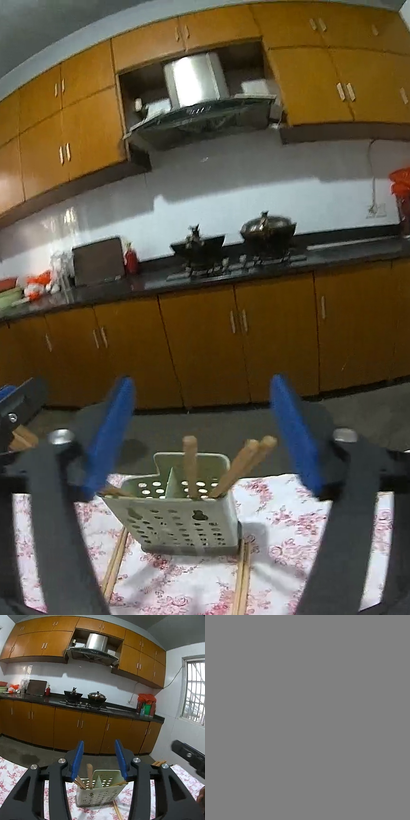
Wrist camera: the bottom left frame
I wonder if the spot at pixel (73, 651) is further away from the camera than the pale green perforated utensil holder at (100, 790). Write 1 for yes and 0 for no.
1
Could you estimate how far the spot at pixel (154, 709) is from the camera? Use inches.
It's about 75.9 inches away.
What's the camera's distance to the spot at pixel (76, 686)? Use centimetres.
The depth is 173.7 centimetres.
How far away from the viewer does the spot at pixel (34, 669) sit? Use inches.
Roughly 56.6 inches from the viewpoint.
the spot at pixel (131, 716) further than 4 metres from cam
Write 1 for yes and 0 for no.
0
